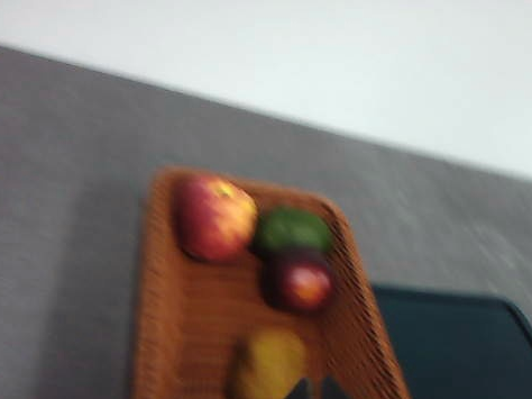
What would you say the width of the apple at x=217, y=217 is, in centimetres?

Looks like 7.1 cm.

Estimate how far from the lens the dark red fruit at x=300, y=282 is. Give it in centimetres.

I'd estimate 43.7 cm.

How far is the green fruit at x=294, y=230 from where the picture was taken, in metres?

That's 0.480 m.

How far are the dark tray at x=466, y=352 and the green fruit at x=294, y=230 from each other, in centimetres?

About 22.6 cm, straight-line.

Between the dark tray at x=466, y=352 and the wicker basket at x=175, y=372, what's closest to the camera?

Closer: the wicker basket

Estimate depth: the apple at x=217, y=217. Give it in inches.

Close to 17.2 in.

